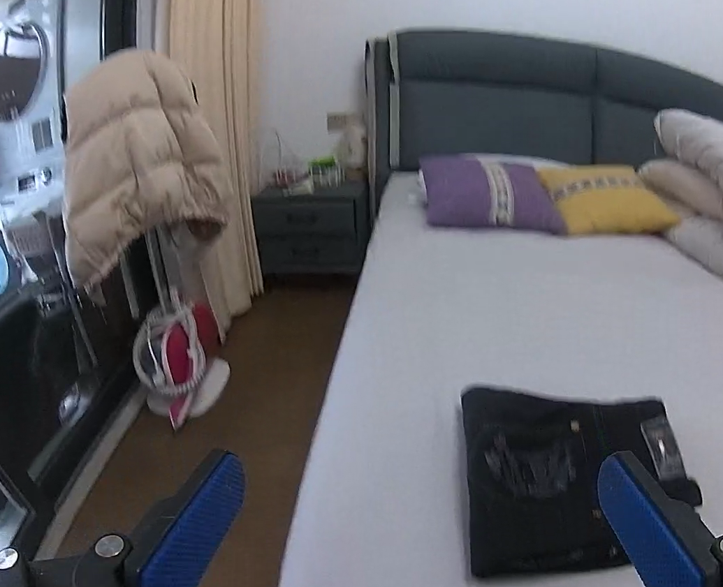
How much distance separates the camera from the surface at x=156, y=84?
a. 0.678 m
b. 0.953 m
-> b
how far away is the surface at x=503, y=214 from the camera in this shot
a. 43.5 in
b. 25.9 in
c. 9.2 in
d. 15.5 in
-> a
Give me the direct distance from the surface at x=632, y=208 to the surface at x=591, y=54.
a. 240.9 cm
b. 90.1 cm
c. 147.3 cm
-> b
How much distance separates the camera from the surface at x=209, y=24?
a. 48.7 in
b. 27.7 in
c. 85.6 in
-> a
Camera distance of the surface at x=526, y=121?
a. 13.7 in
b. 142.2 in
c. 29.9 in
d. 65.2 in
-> d
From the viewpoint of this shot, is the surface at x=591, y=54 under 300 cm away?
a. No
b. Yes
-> b
